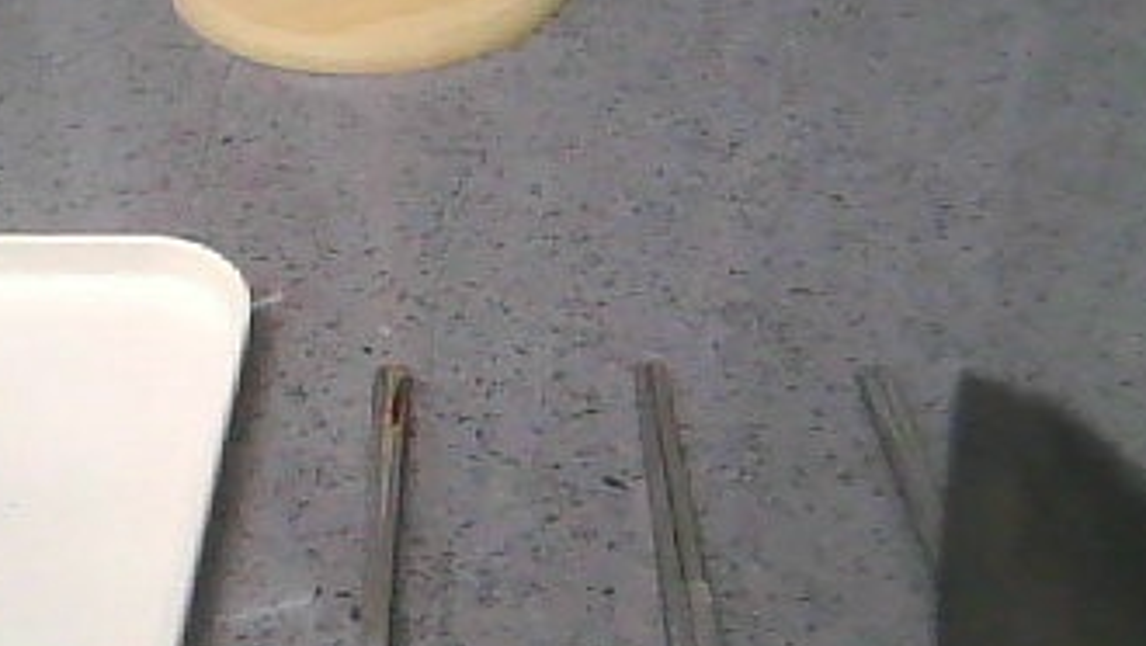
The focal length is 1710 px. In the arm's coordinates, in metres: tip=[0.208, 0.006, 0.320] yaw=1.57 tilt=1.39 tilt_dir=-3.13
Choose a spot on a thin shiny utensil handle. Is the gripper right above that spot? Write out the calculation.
Thin shiny utensil handle: pixel (397, 387)
Where the gripper would land: below the picture
Error right in the picture ~ -0.020 m
Error up in the picture ~ 0.257 m
Picture right, in the arm's axes = (cos(yaw), sin(yaw)) = (cos(1.57), sin(1.57)) = (0.001, 1.000)
Picture up, in the arm's axes = (-sin(yaw), cos(yaw)) = (-1.000, 0.001)
Move = error right * picture right + error up * picture up = -0.020 * (0.001, 1.000) + 0.257 * (-1.000, 0.001) = (-0.257, -0.020) m
New position = tip + move = (0.208, 0.006) + (-0.257, -0.020) = (-0.049, -0.014) m
Distance to move = sqrt((-0.257)**2 + (-0.020)**2) = 0.258 m
Lined up (within 0.02 m)? 0.258 >= 0.02, so no
